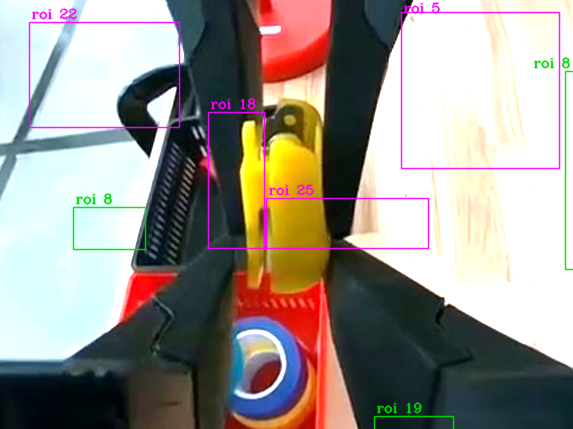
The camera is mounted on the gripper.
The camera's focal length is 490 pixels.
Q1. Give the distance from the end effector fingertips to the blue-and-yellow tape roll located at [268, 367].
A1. It's 23.9 cm.

